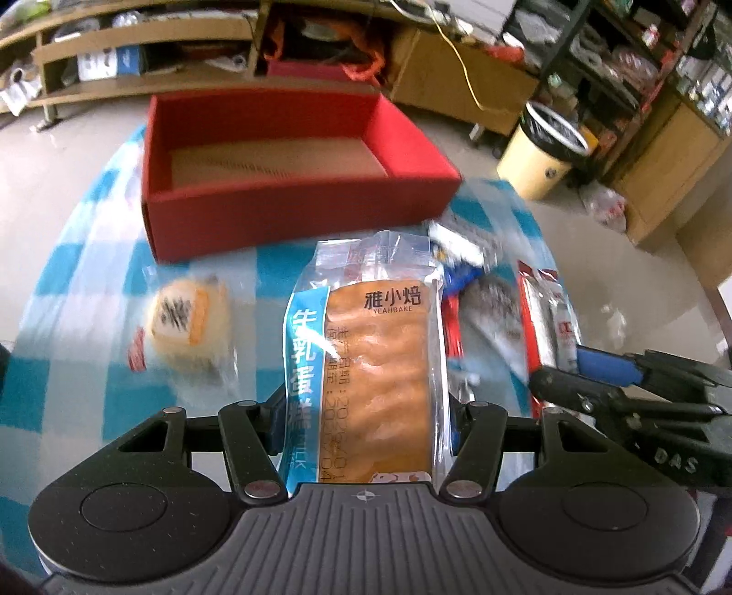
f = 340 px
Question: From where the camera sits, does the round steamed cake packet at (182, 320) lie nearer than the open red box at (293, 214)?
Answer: Yes.

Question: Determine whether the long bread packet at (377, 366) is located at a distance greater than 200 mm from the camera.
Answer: No.

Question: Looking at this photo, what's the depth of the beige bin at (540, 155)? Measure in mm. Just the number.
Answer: 891

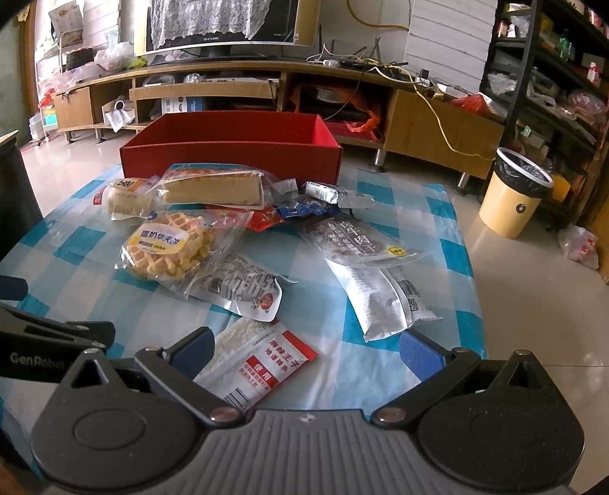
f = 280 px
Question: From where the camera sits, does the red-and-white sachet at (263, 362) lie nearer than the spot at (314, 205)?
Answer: Yes.

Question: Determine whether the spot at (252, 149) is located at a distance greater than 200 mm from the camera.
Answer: Yes.

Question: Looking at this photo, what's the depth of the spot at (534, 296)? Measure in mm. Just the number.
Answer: 684

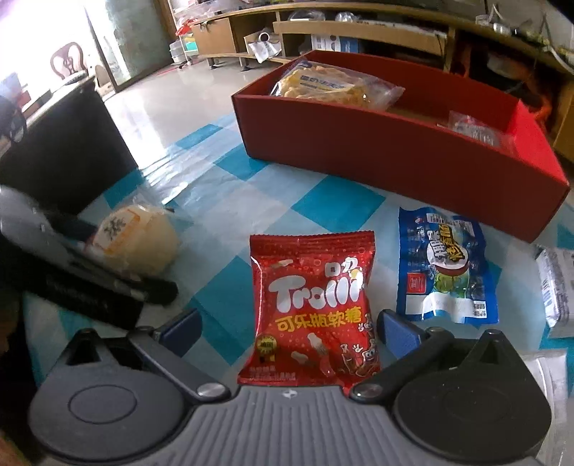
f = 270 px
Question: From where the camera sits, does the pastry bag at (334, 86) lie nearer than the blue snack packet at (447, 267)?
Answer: No.

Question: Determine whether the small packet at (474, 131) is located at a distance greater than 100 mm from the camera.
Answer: Yes.

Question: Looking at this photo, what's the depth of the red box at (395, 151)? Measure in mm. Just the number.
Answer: 172

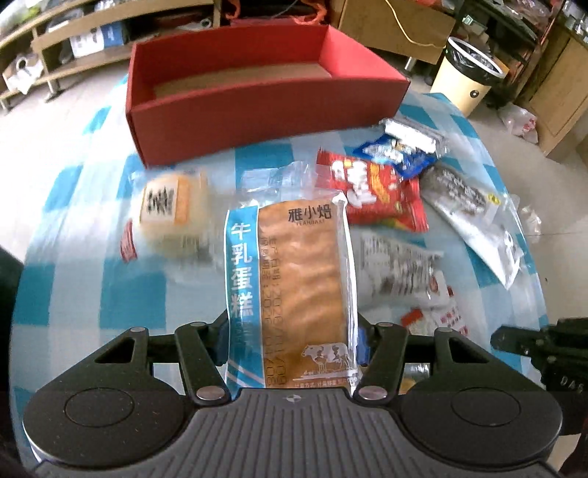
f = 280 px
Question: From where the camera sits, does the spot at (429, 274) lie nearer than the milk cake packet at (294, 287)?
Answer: No.

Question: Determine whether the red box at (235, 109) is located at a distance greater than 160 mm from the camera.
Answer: Yes.

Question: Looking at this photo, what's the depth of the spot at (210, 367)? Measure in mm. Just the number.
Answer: 71

